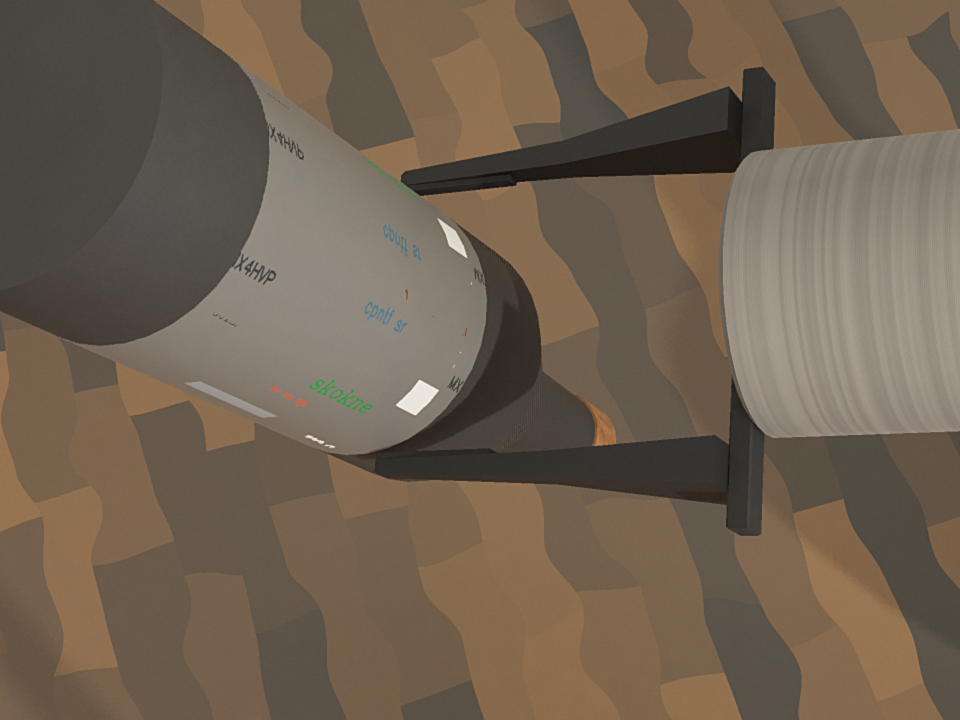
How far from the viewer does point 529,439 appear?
58.3 cm

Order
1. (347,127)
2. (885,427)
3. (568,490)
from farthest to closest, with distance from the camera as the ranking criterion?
(347,127)
(568,490)
(885,427)

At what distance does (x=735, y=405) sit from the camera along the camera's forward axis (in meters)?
0.451

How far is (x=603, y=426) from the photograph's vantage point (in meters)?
0.626

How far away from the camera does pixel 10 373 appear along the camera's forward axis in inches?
30.30

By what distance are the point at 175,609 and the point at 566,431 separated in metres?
0.203

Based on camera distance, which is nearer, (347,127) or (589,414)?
(589,414)

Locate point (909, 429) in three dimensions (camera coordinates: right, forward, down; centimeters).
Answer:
(10.3, 43.6, 1.7)

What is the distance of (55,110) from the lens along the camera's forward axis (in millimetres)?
379

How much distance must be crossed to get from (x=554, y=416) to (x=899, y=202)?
19.7 cm

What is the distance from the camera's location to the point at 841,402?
42.8 centimetres

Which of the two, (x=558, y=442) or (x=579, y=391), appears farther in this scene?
(x=579, y=391)

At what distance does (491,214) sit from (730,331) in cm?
39.1

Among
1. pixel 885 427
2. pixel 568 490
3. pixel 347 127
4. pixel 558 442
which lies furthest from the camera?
pixel 347 127

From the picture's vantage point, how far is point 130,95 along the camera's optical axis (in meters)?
0.371

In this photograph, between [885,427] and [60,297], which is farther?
[885,427]

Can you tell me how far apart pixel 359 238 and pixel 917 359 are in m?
0.134

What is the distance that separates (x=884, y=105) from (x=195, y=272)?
524 millimetres

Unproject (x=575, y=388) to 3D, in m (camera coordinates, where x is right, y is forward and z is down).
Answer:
(0.040, 0.765, 0.012)

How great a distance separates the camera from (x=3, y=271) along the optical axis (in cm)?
37.3

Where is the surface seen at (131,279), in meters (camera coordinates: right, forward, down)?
(-0.073, 0.381, -0.017)

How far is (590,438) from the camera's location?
24.30 inches

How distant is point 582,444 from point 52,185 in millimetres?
276
